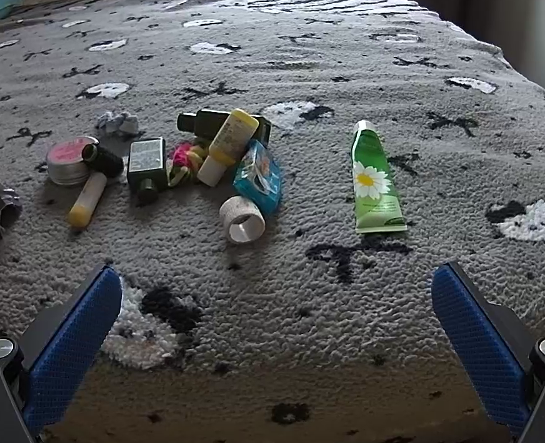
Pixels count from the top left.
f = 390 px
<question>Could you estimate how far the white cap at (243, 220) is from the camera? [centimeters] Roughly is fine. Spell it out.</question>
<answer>thirty-two centimetres</answer>
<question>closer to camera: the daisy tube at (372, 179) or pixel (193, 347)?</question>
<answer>pixel (193, 347)</answer>
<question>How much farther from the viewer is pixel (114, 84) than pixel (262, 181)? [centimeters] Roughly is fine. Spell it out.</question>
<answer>twenty-four centimetres</answer>
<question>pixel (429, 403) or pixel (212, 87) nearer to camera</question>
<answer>pixel (429, 403)</answer>
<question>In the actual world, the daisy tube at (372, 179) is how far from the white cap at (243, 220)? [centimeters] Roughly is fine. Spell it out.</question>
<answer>fourteen centimetres</answer>
